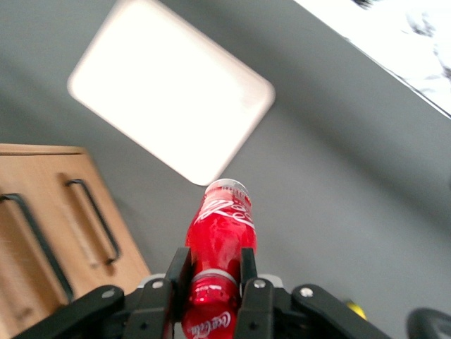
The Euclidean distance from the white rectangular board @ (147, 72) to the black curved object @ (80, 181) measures 26.8 cm.
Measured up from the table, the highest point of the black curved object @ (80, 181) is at 12.5 cm.
